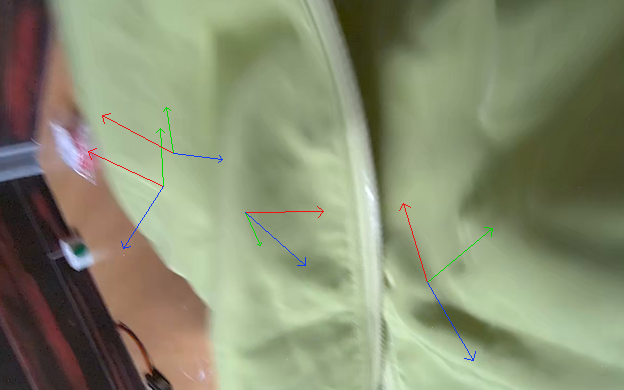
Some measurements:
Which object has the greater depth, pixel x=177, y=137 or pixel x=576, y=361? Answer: pixel x=177, y=137
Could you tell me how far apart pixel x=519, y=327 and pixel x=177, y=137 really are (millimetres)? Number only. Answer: 158
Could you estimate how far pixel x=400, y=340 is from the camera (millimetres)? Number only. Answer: 158
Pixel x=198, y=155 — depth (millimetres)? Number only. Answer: 166
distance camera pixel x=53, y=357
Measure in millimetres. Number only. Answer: 675
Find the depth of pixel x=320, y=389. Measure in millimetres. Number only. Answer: 165
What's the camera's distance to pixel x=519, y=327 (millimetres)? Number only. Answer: 128
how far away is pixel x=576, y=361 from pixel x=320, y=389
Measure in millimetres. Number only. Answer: 103
